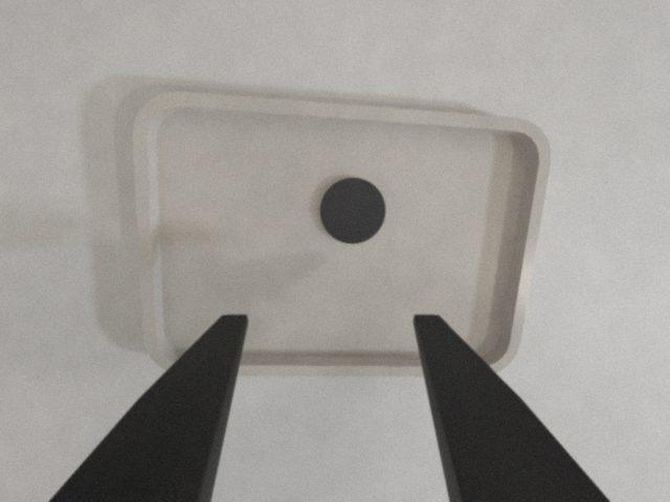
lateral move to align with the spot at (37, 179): Left: 0.10 metres
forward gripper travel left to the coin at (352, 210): 0.04 metres
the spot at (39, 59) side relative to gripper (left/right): Left
